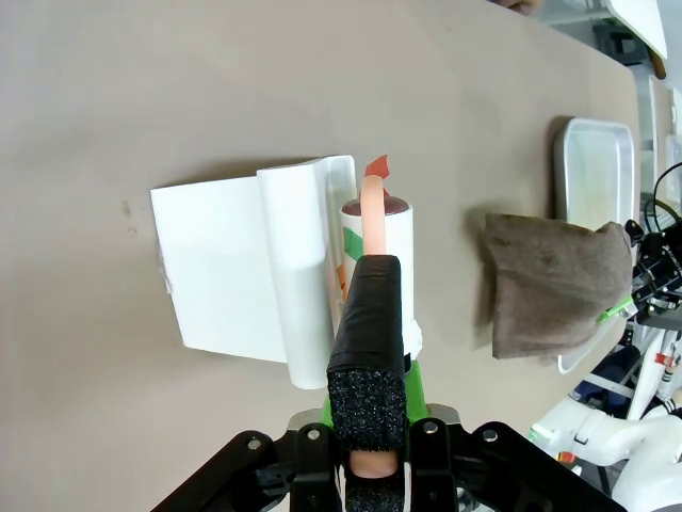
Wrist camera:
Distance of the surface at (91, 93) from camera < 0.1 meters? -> No.
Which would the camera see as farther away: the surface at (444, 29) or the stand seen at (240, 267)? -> The surface at (444, 29) is further.
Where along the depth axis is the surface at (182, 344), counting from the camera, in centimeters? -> I'd estimate 23.9 centimeters.
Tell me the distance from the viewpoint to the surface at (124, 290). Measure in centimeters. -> About 21.4 centimeters from the camera.
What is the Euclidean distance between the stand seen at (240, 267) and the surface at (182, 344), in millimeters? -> It's about 84 millimeters.
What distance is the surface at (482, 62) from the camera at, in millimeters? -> That's 332 millimeters.
